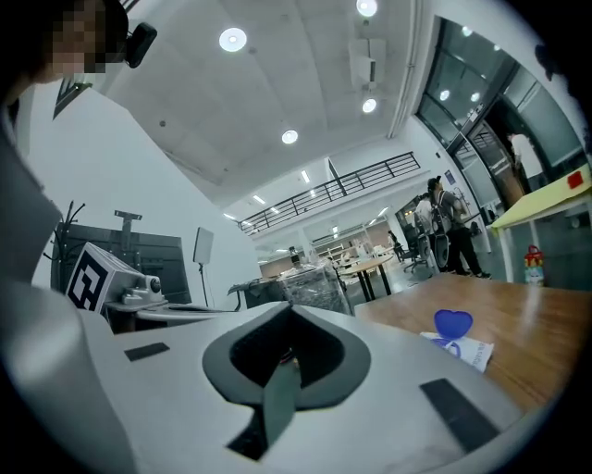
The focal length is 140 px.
Tell me how far into the scene point (x=365, y=119) sits, measured from the camera. 13.2 ft
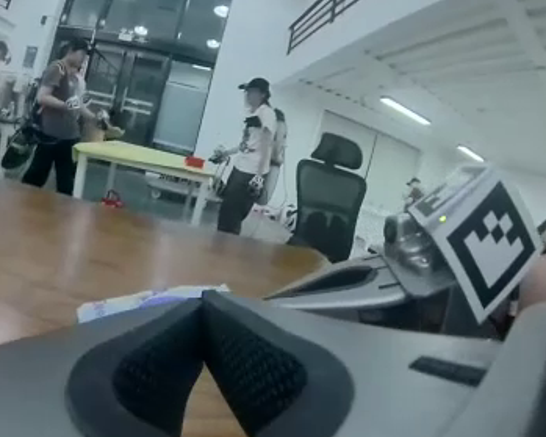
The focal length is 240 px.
Tell me how far into the scene point (x=150, y=13) sits, measured from the camera. 10.0 ft
